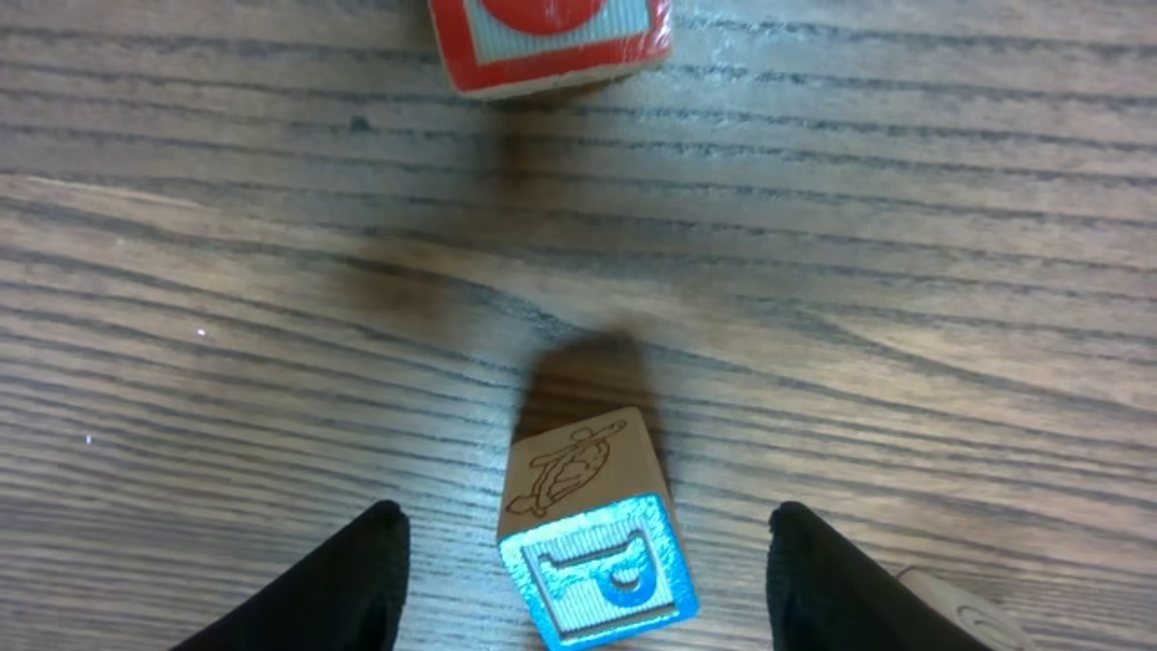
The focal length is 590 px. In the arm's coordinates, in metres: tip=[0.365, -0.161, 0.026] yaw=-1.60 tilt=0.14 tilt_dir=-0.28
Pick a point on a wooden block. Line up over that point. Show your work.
Wooden block: at (588, 530)
Going straight down, the gripper lands at: (574, 517)
Gap right in the picture ~ 0.002 m
Gap up in the picture ~ -0.002 m
Picture right, in the arm's axes = (cos(yaw), sin(yaw)) = (cos(-1.60), sin(-1.60)) = (-0.029, -1.000)
Picture up, in the arm's axes = (-sin(yaw), cos(yaw)) = (1.000, -0.029)
Move = gap right * picture right + gap up * picture up = 0.002 * (-0.029, -1.000) + (-0.002) * (1.000, -0.029) = (-0.002, -0.002) m
New position = tip + move = (0.365, -0.161) + (-0.002, -0.002) = (0.363, -0.163) m
Length of the move = sqrt((-0.002)**2 + (-0.002)**2) = 0.003 m
Lined up to begin with (within 0.02 m)? 0.003 < 0.02, so yes
